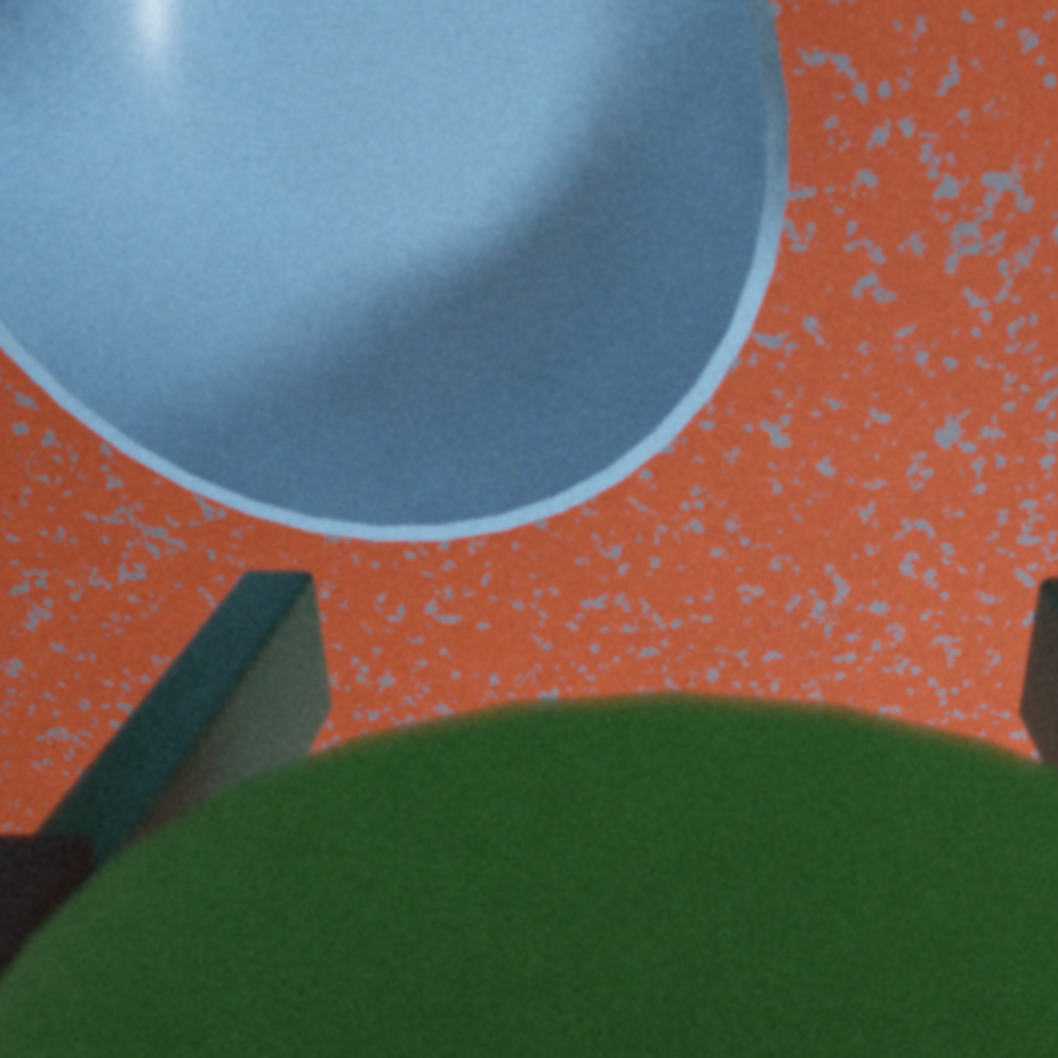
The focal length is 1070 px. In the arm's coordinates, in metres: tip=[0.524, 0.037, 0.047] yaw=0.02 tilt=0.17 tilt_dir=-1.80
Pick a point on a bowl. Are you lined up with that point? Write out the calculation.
Bowl: pixel (340, 175)
Going straight down, the gripper lands at: (700, 315)
Gap right in the picture: about -0.064 m
Gap up in the picture: about 0.027 m
Picture right, in the arm's axes = (cos(yaw), sin(yaw)) = (cos(0.02), sin(0.02)) = (1.000, 0.020)
Picture up, in the arm's axes = (-sin(yaw), cos(yaw)) = (-0.020, 1.000)
Move = gap right * picture right + gap up * picture up = -0.064 * (1.000, 0.020) + 0.027 * (-0.020, 1.000) = (-0.065, 0.026) m
Goal = tip + move = (0.524, 0.037) + (-0.065, 0.026) = (0.459, 0.063) m
Distance to move = sqrt((-0.065)^2 + 0.026^2) = 0.070 m
Lined up (within 0.02 m)? 0.070 >= 0.02, so no
